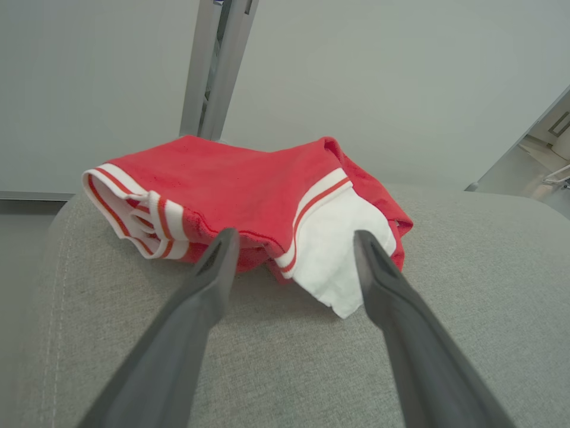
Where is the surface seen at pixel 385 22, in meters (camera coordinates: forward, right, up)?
(0.519, 0.183, 0.348)

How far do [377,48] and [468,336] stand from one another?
0.52 metres

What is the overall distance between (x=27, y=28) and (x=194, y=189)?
41.3 cm

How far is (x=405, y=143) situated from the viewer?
772mm

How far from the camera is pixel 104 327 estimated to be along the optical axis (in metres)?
0.18

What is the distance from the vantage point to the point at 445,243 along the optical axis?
0.36 metres

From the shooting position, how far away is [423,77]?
634mm

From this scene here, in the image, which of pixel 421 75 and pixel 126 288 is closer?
pixel 126 288

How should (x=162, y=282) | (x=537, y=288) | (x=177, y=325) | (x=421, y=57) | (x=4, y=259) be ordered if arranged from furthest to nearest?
1. (x=421, y=57)
2. (x=4, y=259)
3. (x=537, y=288)
4. (x=162, y=282)
5. (x=177, y=325)

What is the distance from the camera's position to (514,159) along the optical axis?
119.84 inches

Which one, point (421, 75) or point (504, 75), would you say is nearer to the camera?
point (421, 75)

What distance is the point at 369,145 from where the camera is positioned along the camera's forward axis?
0.73 metres

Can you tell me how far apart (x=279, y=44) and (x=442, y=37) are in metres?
0.35

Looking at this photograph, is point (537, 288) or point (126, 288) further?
point (537, 288)

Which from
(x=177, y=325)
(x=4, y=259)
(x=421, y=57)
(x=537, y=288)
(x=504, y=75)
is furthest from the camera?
(x=504, y=75)

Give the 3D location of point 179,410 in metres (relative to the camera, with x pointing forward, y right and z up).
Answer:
(0.062, -0.023, -0.043)

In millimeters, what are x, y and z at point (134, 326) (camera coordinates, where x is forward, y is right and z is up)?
(183, -96, -72)

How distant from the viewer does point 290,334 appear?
202mm

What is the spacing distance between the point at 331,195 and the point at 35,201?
2.240 feet

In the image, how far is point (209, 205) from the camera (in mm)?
149

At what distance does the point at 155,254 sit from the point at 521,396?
0.32 m

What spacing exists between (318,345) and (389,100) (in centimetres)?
60.4

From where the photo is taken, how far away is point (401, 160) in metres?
0.82
